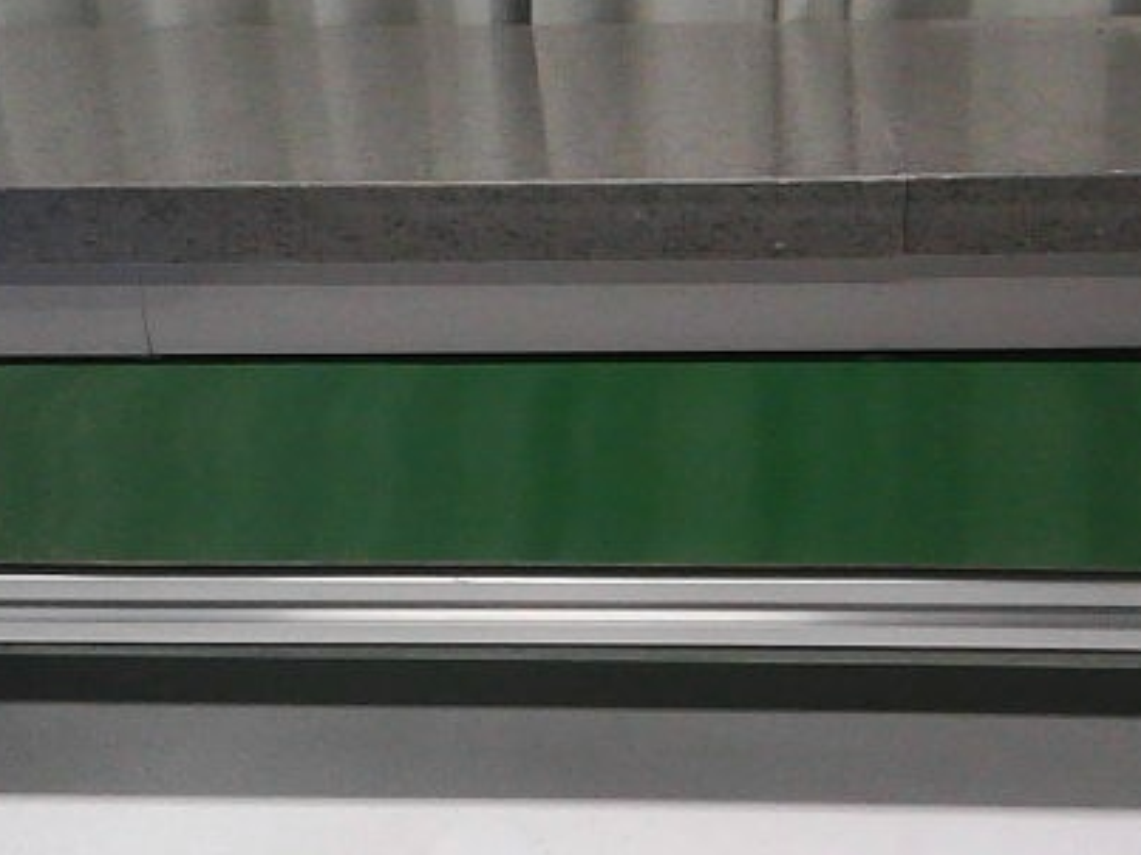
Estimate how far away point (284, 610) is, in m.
0.369
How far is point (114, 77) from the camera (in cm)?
136.7
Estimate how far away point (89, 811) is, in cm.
37.9
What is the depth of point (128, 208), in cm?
66.2
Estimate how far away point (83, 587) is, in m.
0.372
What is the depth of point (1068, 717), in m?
0.410
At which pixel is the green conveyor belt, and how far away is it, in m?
(1034, 468), 0.404 m
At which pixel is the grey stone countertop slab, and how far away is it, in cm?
(355, 145), 131.3 cm
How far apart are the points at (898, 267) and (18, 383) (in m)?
0.391
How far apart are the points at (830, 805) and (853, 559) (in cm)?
7.0
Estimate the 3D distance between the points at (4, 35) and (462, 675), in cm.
110.2
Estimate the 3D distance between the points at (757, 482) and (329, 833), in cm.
15.2
